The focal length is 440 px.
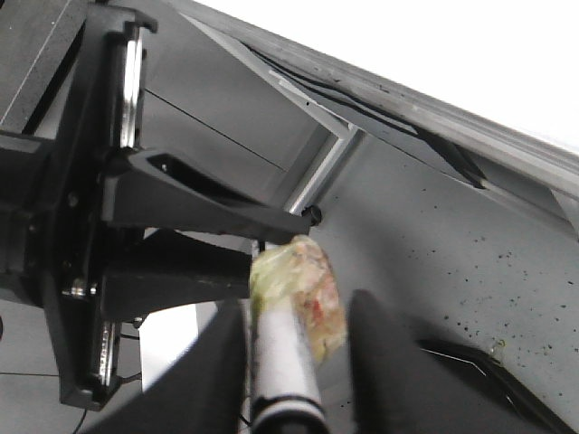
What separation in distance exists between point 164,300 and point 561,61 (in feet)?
0.61

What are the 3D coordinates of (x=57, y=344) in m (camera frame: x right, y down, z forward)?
(-0.089, 0.052, 0.169)

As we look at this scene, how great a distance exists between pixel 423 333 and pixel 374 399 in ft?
3.55

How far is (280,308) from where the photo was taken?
11.2 cm

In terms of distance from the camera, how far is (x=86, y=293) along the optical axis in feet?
0.56

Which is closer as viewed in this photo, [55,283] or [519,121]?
[55,283]

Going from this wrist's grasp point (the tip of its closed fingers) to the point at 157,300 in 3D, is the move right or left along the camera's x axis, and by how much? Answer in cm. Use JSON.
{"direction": "left", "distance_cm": 5.4}

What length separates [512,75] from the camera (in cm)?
20.3

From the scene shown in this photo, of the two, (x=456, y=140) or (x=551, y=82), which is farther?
(x=456, y=140)

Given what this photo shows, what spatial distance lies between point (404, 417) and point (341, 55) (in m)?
0.28

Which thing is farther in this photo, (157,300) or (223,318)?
(157,300)

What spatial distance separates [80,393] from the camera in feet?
0.59

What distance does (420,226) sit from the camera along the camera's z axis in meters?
1.18

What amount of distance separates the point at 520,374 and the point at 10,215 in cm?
101.9

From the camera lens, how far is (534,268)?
0.96 metres

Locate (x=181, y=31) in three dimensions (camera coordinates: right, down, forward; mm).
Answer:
(-245, -387, 979)

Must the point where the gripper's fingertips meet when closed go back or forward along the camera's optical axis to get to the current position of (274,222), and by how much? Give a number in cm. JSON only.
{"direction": "forward", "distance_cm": 4.7}

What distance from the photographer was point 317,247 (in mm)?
145

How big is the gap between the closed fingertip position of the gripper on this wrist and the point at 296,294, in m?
0.009

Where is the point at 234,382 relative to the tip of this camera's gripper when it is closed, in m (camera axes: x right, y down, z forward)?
(-0.014, 0.007, -0.019)

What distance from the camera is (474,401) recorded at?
0.07 metres

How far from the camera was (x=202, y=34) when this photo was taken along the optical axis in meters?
1.00

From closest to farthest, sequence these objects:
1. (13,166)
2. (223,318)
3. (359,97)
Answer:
(223,318), (13,166), (359,97)

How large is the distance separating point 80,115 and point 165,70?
937 mm

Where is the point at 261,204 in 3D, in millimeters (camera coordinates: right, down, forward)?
(-12, -1, 173)

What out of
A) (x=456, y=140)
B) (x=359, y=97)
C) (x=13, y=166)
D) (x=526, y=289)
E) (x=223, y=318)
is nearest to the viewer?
(x=223, y=318)

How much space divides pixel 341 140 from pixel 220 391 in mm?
1305
